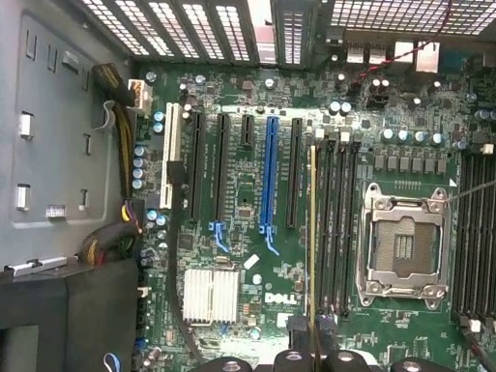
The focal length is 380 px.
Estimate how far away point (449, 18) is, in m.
0.258
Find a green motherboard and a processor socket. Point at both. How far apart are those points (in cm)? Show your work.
Green motherboard: pixel (265, 137), depth ~ 31.8 cm
Processor socket: pixel (402, 258), depth ~ 31.6 cm
Difference in the image plane ~ 15.2 cm
Depth difference = 31.8 - 31.6 = 0.2 cm
Straight-line distance = sqrt(difference in the image plane**2 + depth difference**2) = sqrt(15.2**2 + 0.2**2) = 15.2 cm
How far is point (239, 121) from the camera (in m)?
0.319
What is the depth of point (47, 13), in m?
0.210
